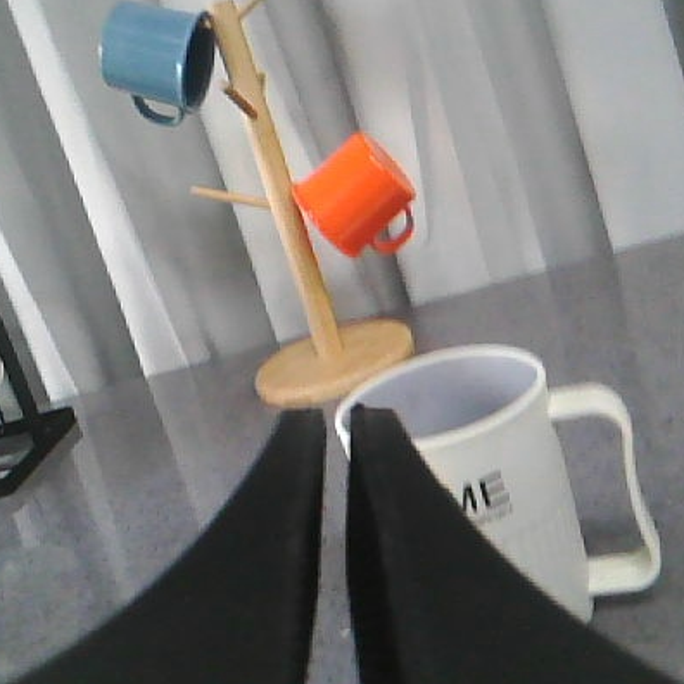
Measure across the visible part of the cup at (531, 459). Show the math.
Actual size: about 12.2 cm
Edge pixels: (399, 365), (658, 549)
Size in the image = sqrt((658 - 399)^2 + (549 - 365)^2) = 318 px
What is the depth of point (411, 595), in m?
0.071
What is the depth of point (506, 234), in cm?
76.6
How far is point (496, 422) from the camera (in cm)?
29.4
